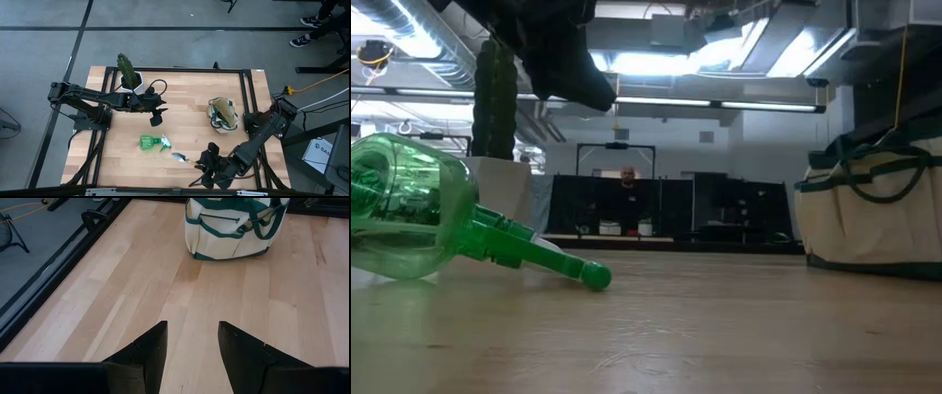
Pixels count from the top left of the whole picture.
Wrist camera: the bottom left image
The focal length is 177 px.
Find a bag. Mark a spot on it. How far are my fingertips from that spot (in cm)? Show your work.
Where the fingertips would meet: at (192, 328), depth ≈ 11.0 cm
Bag: at (229, 225), depth ≈ 31.1 cm
Ahead = object depth − fingertip depth = 31.1 − 11.0 = 20.1 cm
Right of the fingertips ≈ 8.4 cm
Down from the fingertips ≈ -14.7 cm
Straight-line distance = √(ahead² + right² + down²) = √(20.1² + 8.4² + (-14.7)²) = 26.3 cm
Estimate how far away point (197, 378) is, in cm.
25.9
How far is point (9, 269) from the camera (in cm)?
171.8
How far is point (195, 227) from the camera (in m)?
0.337
